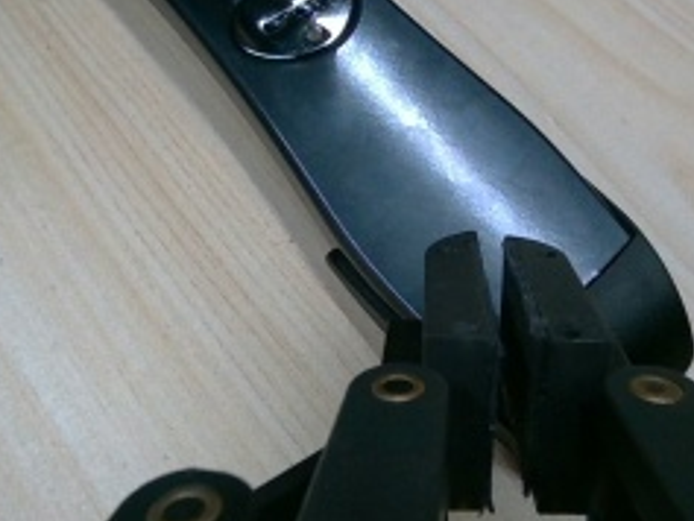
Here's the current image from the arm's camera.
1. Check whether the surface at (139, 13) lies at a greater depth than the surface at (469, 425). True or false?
True.
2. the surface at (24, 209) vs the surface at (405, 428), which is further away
The surface at (24, 209).
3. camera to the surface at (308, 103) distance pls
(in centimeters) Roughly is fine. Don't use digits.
Thirteen centimetres.
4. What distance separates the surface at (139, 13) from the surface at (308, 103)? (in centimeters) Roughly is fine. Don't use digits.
Six centimetres.
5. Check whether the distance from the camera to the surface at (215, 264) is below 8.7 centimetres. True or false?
False.
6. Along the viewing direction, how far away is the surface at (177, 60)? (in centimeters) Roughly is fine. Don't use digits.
Fifteen centimetres.
